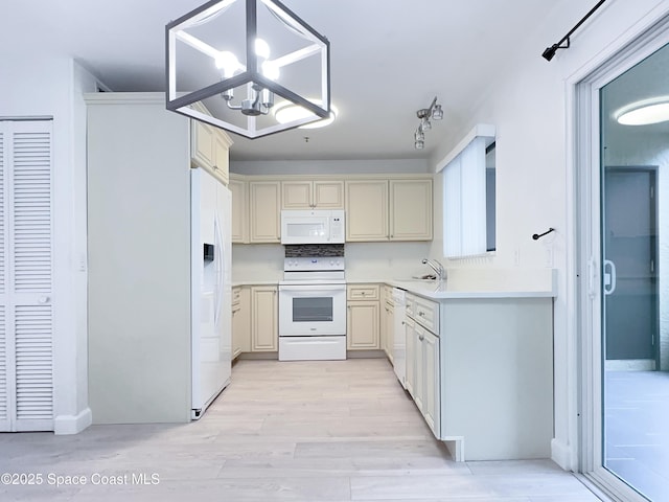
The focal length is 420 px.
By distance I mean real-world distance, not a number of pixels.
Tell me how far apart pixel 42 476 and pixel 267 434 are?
3.78ft

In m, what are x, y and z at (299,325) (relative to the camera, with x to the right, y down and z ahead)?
(-0.39, 0.84, 4.66)

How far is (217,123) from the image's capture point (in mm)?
1473

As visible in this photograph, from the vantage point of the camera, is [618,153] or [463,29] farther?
[463,29]

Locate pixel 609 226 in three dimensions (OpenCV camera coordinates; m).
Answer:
(1.29, -0.11, 1.94)

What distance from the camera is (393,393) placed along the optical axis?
11.0 feet

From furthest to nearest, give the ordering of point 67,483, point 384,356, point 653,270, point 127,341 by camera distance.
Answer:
1. point 384,356
2. point 127,341
3. point 67,483
4. point 653,270

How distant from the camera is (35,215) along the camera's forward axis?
8.75 feet

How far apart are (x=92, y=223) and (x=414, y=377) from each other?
2.39 meters

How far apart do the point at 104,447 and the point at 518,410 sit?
233 centimetres

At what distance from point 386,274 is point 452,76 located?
2789 mm

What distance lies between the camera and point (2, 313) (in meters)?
2.64

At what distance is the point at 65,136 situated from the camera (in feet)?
8.68

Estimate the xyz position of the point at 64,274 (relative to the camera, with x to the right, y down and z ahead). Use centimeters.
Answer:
(-170, 15, 262)

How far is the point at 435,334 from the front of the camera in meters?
2.27

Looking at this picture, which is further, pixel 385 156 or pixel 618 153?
pixel 385 156

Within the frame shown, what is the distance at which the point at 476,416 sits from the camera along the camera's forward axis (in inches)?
85.8

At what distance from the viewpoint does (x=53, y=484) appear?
200cm

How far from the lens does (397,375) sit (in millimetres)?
3629

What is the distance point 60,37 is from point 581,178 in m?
2.94

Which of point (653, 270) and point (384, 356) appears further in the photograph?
point (384, 356)

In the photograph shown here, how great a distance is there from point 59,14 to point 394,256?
4007 mm

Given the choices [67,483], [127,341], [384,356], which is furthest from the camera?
[384,356]
